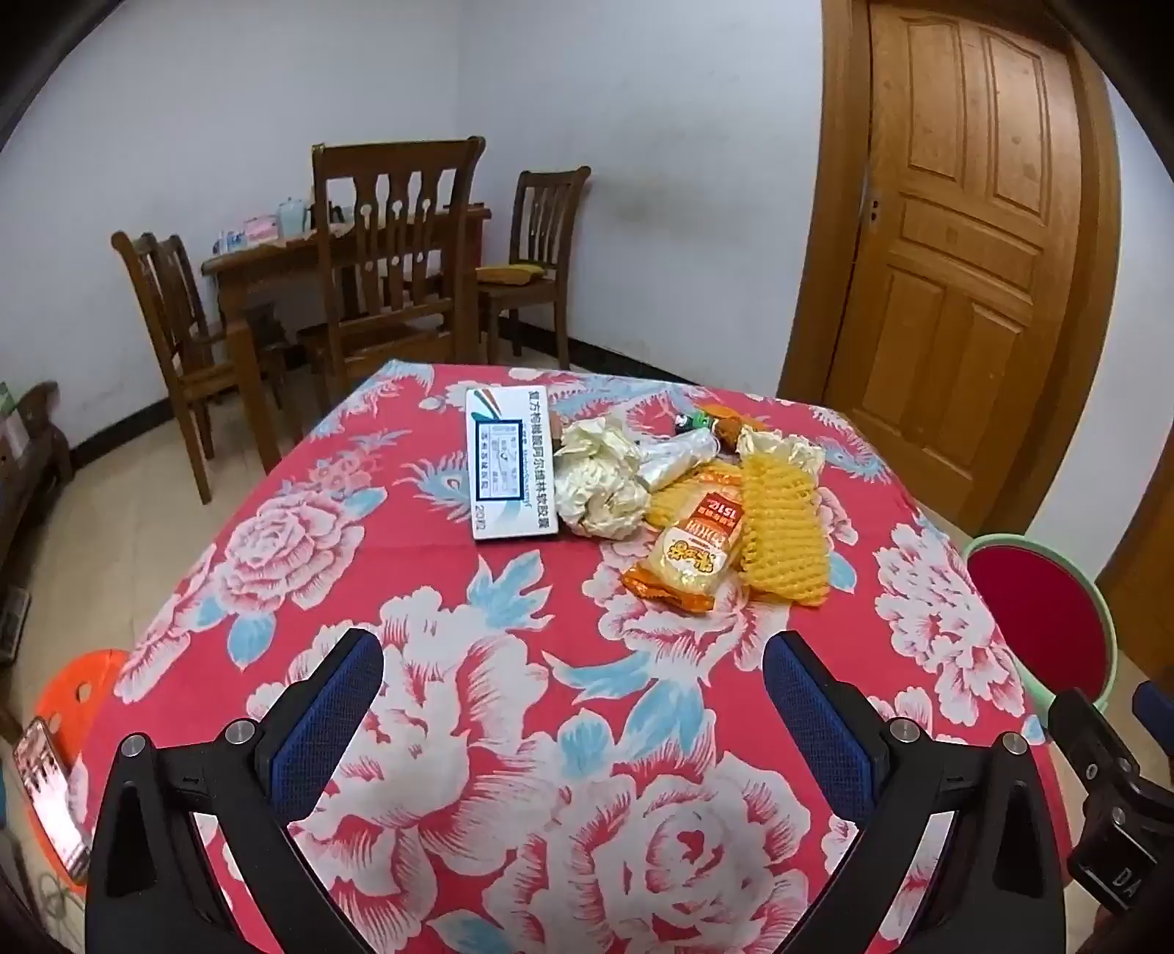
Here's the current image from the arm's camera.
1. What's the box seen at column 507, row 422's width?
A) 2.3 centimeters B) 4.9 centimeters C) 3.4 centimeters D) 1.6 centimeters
B)
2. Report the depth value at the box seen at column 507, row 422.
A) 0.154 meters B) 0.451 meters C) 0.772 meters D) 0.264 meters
D)
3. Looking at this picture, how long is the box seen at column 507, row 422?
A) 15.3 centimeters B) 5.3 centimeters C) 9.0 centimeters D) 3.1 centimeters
C)
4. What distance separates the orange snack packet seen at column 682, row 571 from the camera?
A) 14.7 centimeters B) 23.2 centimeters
B)
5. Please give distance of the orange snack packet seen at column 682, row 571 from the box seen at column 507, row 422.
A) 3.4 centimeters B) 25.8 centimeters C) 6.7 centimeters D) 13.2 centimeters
D)
